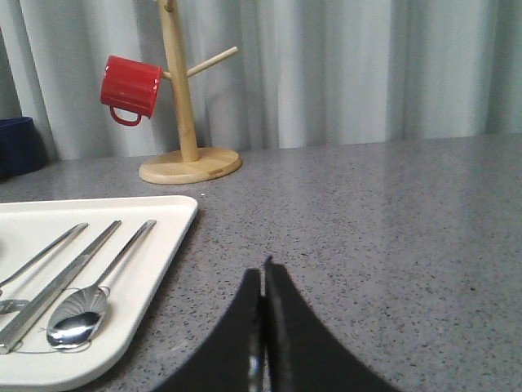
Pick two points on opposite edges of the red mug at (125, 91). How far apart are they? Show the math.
Actual size ≈ 6.7 cm
Edge pixels: (102, 86), (156, 99)
Size in the image = √((156 − 102)² + (99 − 86)²) = 56 px
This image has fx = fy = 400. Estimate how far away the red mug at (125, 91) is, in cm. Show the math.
Depth = focal length × actual size ÷ size in the image = 400 × 6.7 ÷ 56 = 47.9 cm
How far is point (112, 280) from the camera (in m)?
0.326
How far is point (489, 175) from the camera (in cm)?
48.6
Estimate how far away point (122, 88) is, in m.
0.510
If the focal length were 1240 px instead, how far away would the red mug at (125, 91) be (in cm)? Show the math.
Depth = focal length × actual size ÷ size in the image = 1240 × 6.7 ÷ 56 = 148.4 cm
